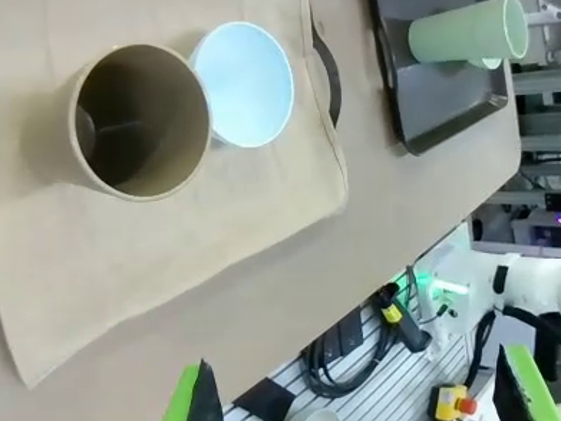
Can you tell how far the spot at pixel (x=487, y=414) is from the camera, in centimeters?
119.3 centimeters
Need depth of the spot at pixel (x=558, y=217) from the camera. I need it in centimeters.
288.7 centimeters
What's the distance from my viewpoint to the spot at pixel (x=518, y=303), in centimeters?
93.8 centimeters
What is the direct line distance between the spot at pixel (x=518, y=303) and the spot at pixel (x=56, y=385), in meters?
0.848 meters
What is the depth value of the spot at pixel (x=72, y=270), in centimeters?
39.9 centimeters
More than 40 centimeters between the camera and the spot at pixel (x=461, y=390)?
yes
